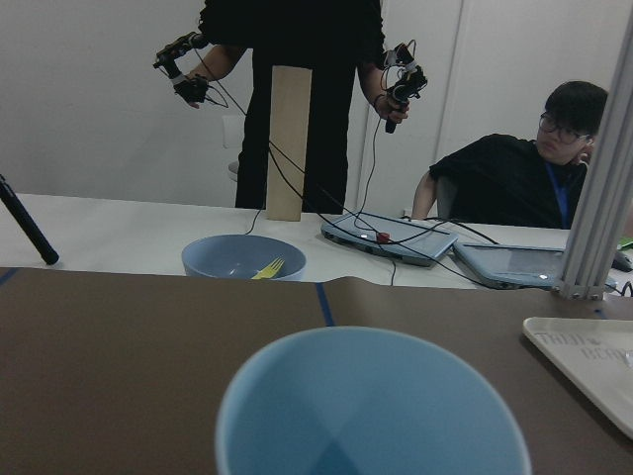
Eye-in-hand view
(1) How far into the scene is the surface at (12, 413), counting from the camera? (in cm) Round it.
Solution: 36 cm
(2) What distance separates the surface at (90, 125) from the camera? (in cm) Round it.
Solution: 221 cm
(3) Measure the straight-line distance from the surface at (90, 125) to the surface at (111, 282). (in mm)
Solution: 1927 mm
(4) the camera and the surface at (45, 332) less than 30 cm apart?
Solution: nope
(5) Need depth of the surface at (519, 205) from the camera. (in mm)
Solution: 1508 mm
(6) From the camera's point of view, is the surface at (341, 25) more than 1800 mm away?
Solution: nope
